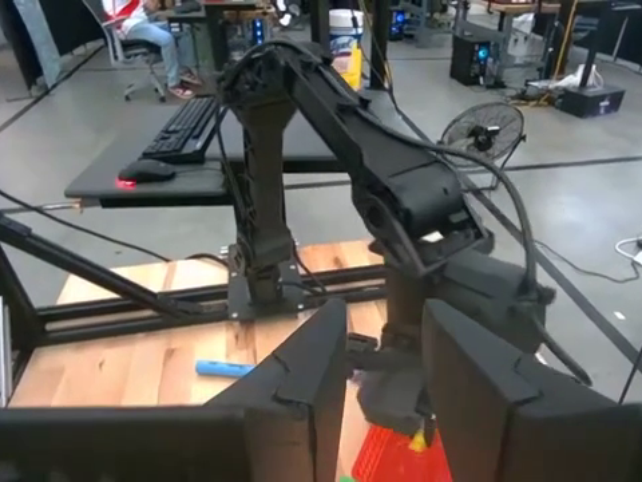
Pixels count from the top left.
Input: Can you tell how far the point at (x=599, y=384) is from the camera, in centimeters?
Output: 158.5 centimeters.
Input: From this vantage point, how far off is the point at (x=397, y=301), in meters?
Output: I'd estimate 0.360 meters.
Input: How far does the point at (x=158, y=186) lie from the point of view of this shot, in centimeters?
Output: The camera is 99.5 centimeters from the point at (x=158, y=186).
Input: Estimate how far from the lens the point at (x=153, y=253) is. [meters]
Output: Roughly 2.313 meters from the viewpoint.
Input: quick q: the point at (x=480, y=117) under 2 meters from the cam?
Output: no
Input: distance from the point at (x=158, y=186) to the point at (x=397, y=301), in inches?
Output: Looks like 30.9 inches.
